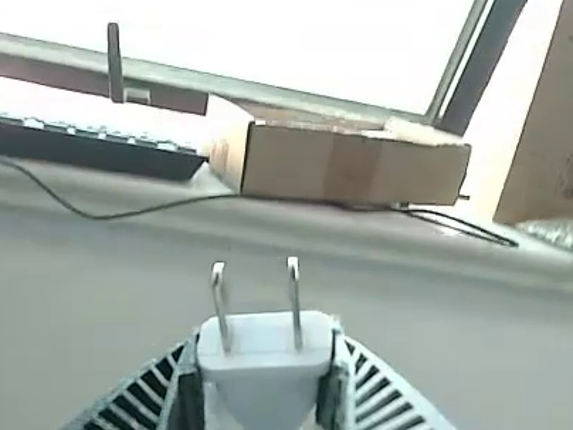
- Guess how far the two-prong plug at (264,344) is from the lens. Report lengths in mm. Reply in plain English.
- The two-prong plug at (264,344) sits about 127 millimetres away.
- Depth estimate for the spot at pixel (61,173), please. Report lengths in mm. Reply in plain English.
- Somewhere near 441 millimetres.
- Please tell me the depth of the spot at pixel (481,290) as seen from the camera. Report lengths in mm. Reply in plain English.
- Maybe 526 millimetres.
